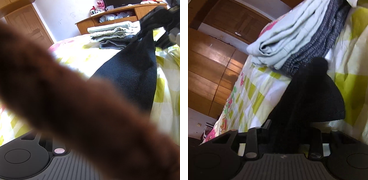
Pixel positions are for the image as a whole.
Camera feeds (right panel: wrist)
which one closer to camera, the wardrobe at (201,61) or the spot at pixel (328,51)?
1) the wardrobe at (201,61)
2) the spot at pixel (328,51)
2)
Measure how far the spot at pixel (239,57) and the wardrobe at (201,61) are from each other.
1) 1.839 m
2) 0.845 m
3) 4.003 m
4) 8.710 m
2)
How far back is the spot at pixel (234,37) relative to the spot at pixel (349,110), as seen by the camera?
1) 1.008 m
2) 2.307 m
3) 3.490 m
4) 1.525 m
2)
